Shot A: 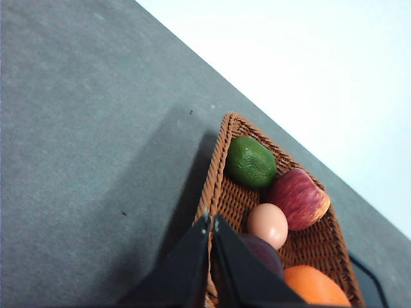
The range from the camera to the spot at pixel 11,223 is 0.186 m.
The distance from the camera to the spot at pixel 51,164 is 0.235 m.
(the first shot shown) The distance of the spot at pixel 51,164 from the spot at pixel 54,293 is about 0.101 m.
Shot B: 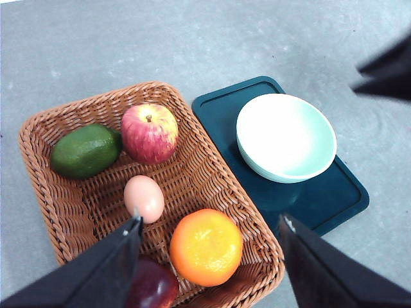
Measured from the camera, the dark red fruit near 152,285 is 0.268 m away.
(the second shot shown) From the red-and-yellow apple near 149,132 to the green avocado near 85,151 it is 0.075 m.
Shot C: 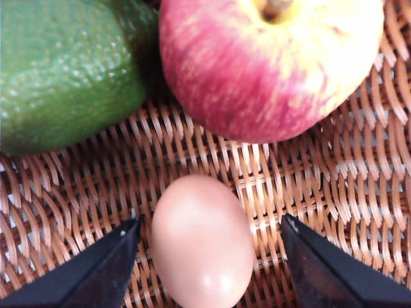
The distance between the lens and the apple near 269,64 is 0.076 m.
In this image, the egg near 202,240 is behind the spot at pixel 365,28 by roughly 0.032 m.
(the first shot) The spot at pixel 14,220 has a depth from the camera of 0.189 m.
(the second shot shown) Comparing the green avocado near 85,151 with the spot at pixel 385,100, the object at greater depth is the spot at pixel 385,100.
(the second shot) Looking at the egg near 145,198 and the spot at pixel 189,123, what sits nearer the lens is the egg near 145,198.
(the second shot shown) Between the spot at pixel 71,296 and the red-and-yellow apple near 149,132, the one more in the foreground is the spot at pixel 71,296.
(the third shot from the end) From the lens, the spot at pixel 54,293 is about 0.176 m away.
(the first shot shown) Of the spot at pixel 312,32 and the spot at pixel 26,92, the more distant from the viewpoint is the spot at pixel 312,32.
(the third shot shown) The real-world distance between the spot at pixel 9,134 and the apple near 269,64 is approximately 0.090 m.
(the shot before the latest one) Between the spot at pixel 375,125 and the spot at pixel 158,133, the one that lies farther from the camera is the spot at pixel 375,125.
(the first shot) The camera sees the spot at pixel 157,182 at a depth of 0.303 m.
